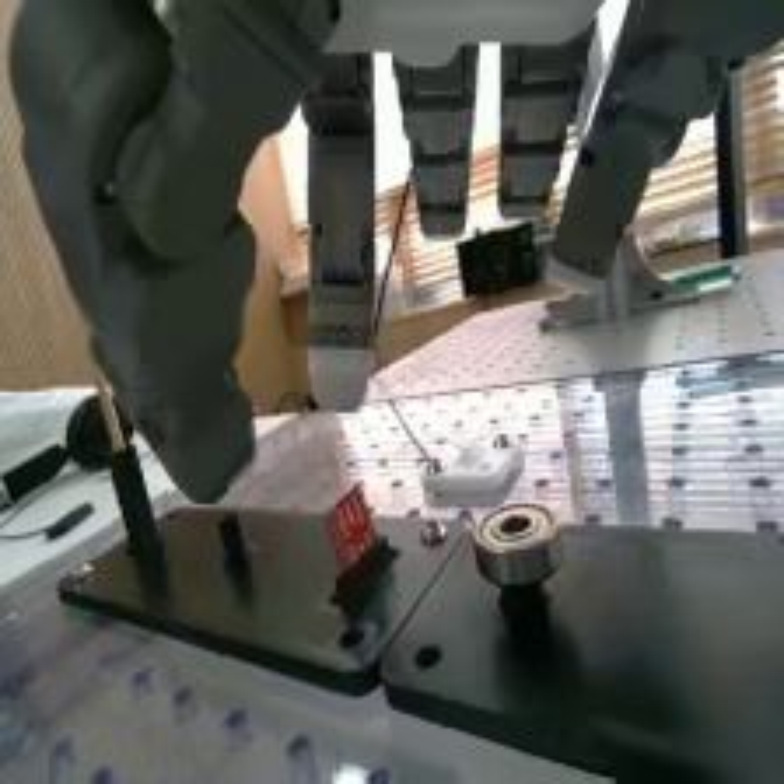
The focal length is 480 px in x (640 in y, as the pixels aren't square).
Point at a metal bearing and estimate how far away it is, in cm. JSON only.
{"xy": [519, 544], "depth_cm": 12.3}
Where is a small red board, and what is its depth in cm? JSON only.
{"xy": [351, 533], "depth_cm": 16.5}
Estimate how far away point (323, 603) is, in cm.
15.9
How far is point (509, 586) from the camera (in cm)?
12.8
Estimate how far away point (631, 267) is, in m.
0.469
